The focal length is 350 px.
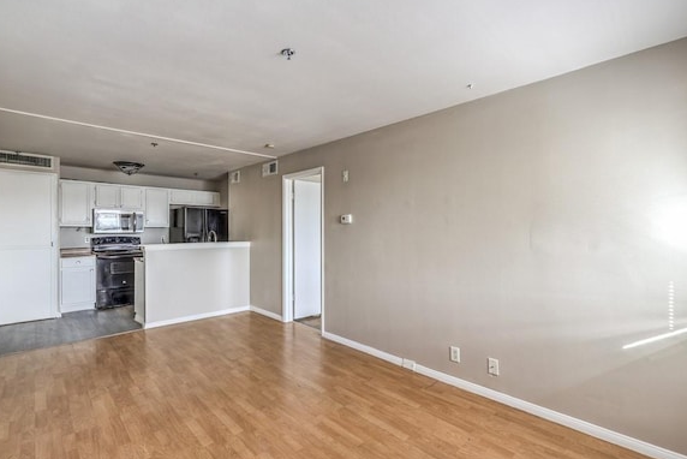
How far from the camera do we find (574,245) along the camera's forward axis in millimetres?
2442

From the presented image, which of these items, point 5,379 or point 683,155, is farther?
point 5,379

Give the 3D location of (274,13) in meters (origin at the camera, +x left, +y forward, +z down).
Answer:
(0.35, 1.75, -1.07)

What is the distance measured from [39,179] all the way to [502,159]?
599 cm

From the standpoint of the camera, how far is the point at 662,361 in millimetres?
2112

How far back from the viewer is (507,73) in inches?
98.1

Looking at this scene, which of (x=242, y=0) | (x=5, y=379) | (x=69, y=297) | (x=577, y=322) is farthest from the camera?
(x=69, y=297)

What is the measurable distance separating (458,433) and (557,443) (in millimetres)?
606

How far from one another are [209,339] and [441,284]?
113 inches

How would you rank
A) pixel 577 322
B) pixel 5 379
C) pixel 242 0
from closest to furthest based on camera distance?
pixel 242 0
pixel 577 322
pixel 5 379

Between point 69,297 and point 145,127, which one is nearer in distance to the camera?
point 145,127

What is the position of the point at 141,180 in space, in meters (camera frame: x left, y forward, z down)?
(4.04, 6.81, -0.96)

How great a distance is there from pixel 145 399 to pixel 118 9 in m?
2.69

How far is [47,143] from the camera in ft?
13.9

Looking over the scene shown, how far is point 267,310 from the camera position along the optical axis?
5373 millimetres

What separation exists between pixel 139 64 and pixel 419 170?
2.38m

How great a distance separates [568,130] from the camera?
8.11 ft

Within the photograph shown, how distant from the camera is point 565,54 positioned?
224 cm

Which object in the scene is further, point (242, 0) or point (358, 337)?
point (358, 337)

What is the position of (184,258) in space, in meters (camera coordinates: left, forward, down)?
(2.33, 4.99, 0.43)

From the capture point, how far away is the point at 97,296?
5.57 metres

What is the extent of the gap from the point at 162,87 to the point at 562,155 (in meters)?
2.95

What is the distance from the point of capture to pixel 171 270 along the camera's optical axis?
4.84 m
